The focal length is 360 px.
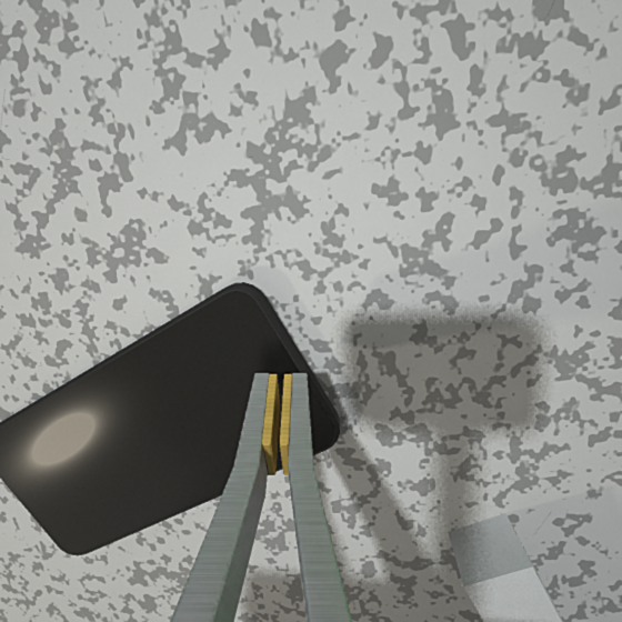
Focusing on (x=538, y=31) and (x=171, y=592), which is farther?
(x=171, y=592)

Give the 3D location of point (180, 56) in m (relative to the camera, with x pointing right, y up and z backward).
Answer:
(-0.043, 0.084, -0.120)

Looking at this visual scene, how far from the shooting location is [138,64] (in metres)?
0.122

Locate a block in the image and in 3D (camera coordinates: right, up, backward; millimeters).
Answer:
[500,573], at (68, -94, -130)

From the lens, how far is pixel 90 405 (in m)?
0.151

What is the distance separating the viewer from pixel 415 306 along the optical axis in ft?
0.432

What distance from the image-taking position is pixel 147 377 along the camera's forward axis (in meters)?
0.144

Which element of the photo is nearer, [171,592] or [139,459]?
[139,459]

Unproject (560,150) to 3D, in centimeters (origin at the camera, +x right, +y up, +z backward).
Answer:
(7.8, 5.0, -11.3)

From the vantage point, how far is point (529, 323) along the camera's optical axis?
0.128 metres

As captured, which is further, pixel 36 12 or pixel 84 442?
pixel 84 442

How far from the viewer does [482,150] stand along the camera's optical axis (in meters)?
0.116

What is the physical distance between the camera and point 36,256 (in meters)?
0.145

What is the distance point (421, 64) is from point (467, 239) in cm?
5.6

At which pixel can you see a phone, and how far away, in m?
(153, 423), 0.149 m

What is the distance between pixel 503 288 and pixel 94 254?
153 mm

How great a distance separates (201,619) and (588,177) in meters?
0.155

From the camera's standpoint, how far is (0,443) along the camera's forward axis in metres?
0.162

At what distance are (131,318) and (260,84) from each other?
0.326ft
